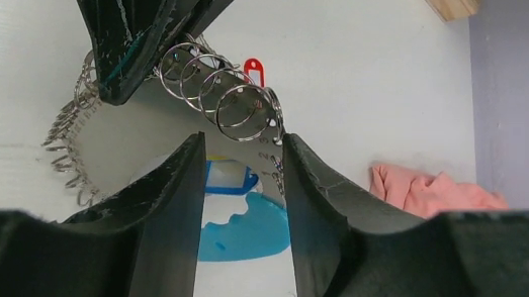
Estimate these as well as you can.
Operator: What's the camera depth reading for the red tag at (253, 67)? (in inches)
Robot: 15.0
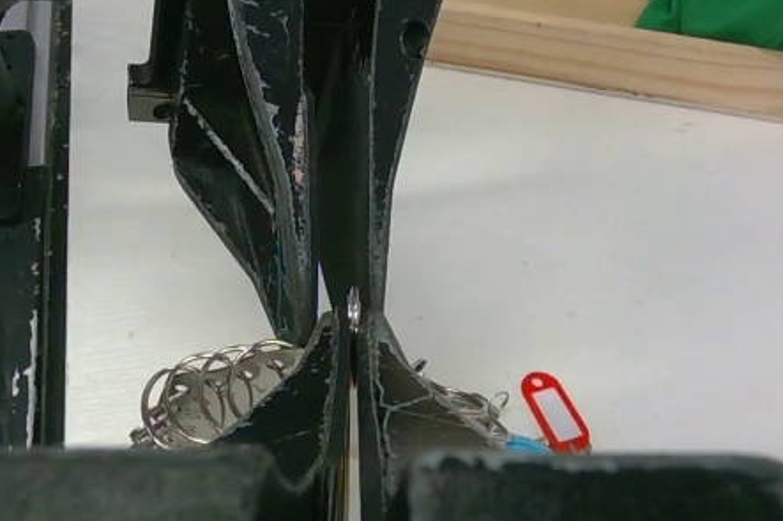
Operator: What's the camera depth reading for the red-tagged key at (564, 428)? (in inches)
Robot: 13.8
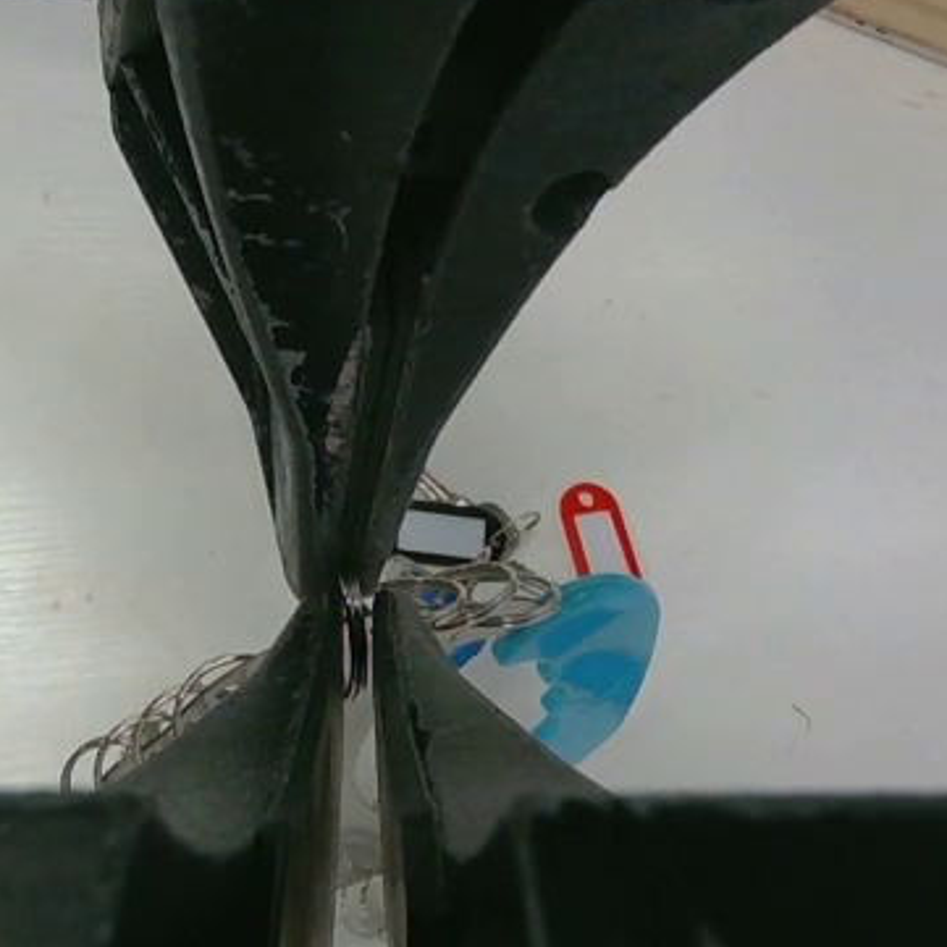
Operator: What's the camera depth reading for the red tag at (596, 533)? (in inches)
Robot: 14.1
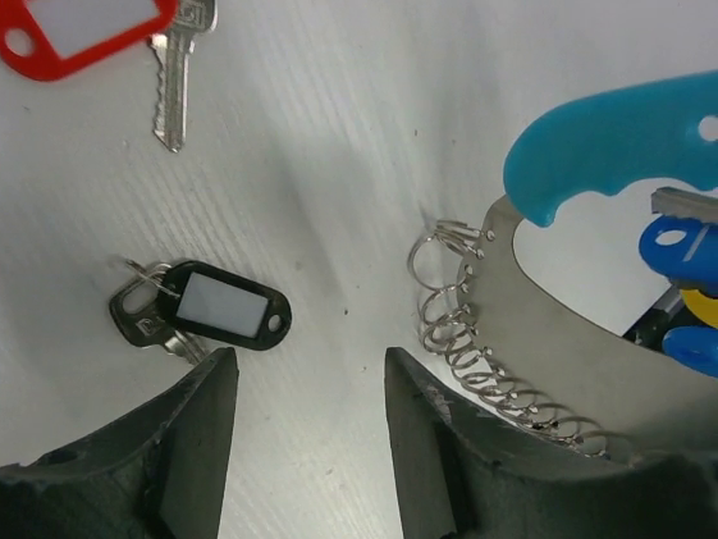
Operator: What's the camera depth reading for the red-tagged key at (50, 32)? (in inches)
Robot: 4.8
